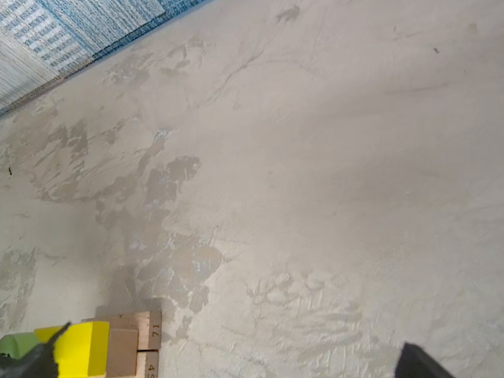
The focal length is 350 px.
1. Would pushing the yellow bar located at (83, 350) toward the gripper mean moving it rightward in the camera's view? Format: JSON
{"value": "yes"}
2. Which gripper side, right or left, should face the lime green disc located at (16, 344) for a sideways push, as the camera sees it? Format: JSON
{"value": "left"}
